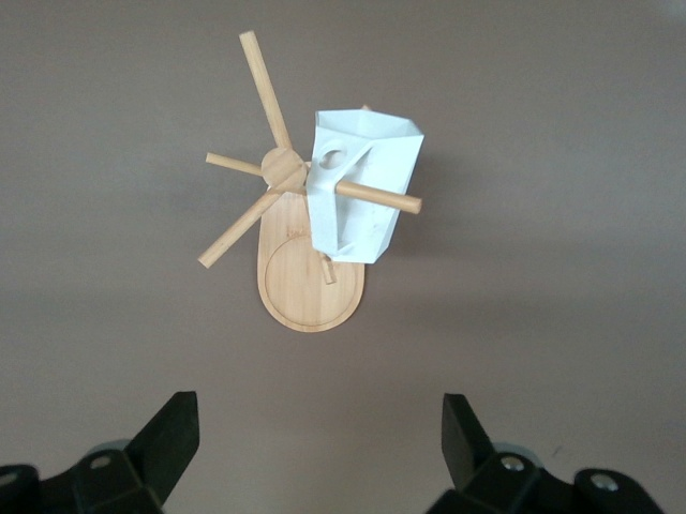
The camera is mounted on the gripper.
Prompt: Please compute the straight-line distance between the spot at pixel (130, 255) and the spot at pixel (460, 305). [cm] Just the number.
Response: 44.3

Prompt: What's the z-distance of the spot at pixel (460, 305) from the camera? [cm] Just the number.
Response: 55.5

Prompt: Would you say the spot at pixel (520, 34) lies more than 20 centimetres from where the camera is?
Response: yes

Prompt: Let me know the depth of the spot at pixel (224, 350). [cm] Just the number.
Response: 56.4

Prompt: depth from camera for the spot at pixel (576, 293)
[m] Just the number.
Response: 0.552

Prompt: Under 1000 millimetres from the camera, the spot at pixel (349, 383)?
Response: yes

